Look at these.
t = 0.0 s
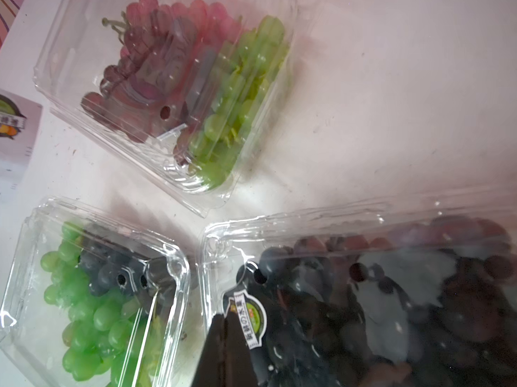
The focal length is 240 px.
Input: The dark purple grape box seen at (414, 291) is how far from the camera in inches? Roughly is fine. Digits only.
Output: 5
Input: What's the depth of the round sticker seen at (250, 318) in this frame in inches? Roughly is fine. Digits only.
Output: 5
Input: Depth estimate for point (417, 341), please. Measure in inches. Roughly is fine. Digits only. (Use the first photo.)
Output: 4
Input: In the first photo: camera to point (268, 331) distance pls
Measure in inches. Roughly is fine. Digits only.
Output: 5
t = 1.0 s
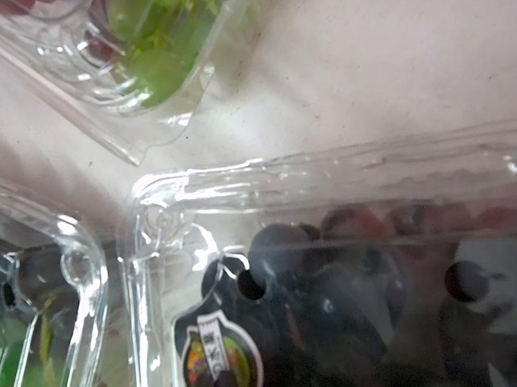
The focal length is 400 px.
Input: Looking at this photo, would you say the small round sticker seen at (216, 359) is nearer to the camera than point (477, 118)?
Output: yes
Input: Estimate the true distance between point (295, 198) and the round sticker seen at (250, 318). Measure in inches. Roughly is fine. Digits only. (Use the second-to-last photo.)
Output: 4
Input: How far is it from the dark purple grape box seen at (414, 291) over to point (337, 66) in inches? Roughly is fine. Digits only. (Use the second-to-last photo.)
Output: 6
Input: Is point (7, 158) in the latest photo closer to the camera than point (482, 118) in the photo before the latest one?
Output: no
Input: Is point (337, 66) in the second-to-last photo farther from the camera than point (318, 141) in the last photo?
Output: yes
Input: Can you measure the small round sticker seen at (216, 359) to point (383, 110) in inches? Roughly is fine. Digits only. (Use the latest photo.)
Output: 4
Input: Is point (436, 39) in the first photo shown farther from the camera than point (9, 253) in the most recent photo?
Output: yes
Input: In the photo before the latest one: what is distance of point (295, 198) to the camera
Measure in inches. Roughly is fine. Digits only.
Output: 8
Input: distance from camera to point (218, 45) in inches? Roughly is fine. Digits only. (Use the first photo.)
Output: 7
